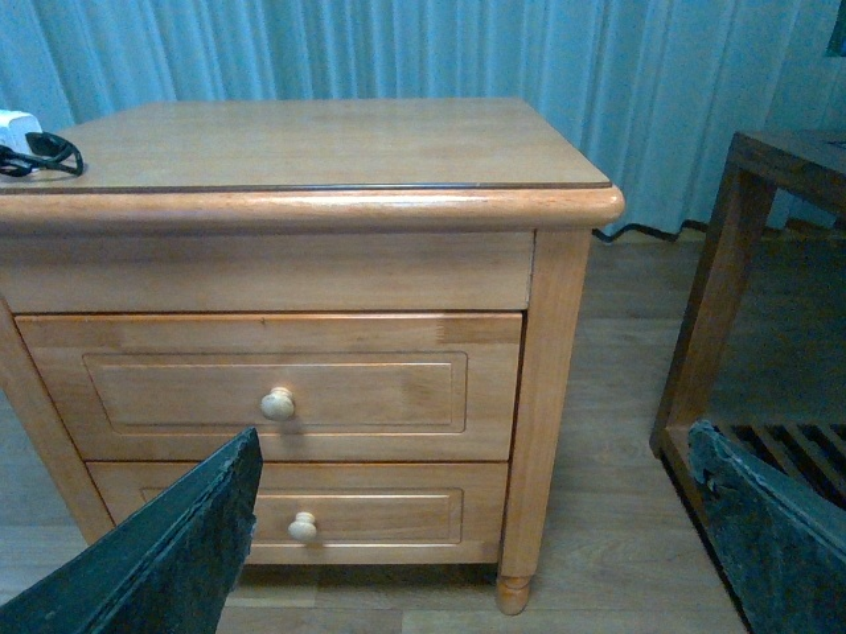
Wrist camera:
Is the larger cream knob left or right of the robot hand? Pretty sure it's left.
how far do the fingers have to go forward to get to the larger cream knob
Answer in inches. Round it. Still 9 inches.
